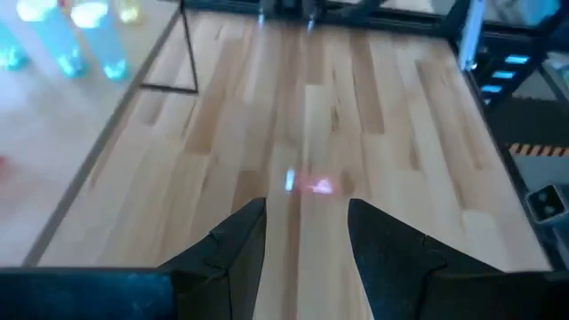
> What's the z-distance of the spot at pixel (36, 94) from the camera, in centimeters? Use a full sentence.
The distance between the camera and the spot at pixel (36, 94) comes out to 25.0 cm.
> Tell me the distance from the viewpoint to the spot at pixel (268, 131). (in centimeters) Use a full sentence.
The depth of the spot at pixel (268, 131) is 44.0 cm.
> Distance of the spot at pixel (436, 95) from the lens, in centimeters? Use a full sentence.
The distance between the camera and the spot at pixel (436, 95) comes out to 52.4 cm.
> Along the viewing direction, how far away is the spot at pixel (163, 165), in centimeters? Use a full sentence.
The spot at pixel (163, 165) lies at roughly 38.8 cm from the camera.
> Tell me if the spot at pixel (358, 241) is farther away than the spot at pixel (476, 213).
No
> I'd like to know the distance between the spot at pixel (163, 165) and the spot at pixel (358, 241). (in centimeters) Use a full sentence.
The distance from the spot at pixel (163, 165) to the spot at pixel (358, 241) is 34.9 cm.
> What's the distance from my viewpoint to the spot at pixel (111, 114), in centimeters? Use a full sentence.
The spot at pixel (111, 114) lies at roughly 24.6 cm from the camera.
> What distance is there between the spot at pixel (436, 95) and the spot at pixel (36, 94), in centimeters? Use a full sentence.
The spot at pixel (436, 95) and the spot at pixel (36, 94) are 56.8 cm apart.
